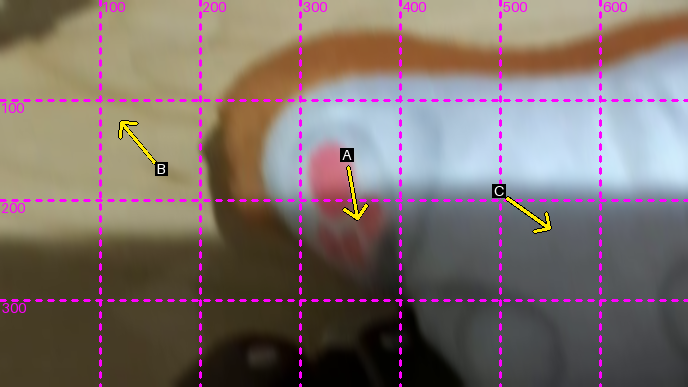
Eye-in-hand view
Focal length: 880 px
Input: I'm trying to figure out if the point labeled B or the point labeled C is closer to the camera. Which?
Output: the point labeled C
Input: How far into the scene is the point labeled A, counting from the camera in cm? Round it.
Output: about 14 centimetres
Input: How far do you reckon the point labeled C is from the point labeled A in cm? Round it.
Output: about 3 centimetres
